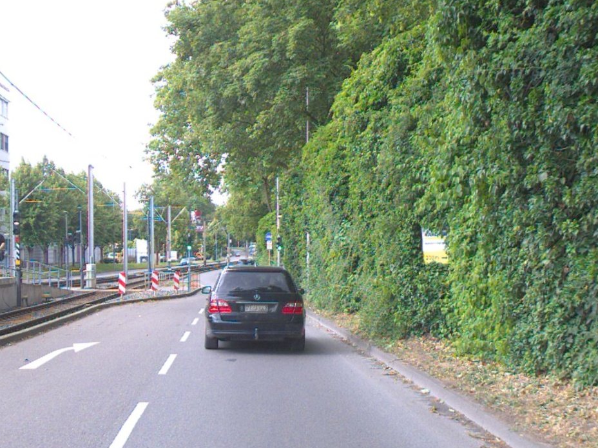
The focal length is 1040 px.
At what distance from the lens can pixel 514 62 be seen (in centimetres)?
1061

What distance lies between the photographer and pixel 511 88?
1153 centimetres

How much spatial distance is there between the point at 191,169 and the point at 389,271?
30.9 m

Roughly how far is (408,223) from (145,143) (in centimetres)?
3401

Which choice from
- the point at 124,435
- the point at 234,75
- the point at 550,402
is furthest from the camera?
the point at 234,75

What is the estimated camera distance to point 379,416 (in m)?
10.6

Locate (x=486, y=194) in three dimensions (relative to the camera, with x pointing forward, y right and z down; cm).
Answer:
(1254, 225, -33)

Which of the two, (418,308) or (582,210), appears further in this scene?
(418,308)

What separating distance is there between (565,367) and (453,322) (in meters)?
5.50

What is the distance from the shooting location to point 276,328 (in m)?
17.2

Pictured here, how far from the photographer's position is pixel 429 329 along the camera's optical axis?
57.5 feet

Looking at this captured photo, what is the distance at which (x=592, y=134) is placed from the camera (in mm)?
9664

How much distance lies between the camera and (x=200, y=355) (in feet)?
57.4

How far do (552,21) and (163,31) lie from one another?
2744 centimetres

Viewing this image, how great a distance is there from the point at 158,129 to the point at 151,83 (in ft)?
9.00

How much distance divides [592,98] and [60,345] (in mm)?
12323

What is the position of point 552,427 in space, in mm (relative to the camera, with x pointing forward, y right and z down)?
(8949, 2172, 1667)

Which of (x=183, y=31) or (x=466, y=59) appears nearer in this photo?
(x=466, y=59)

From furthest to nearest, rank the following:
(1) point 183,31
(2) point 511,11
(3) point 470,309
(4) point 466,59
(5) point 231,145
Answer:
(5) point 231,145
(1) point 183,31
(3) point 470,309
(4) point 466,59
(2) point 511,11

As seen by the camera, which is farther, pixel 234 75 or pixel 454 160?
pixel 234 75

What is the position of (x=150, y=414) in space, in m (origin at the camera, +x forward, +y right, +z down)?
(10.52, -1.52, 1.86)

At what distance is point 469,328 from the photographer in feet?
46.7

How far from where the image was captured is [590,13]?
29.9ft
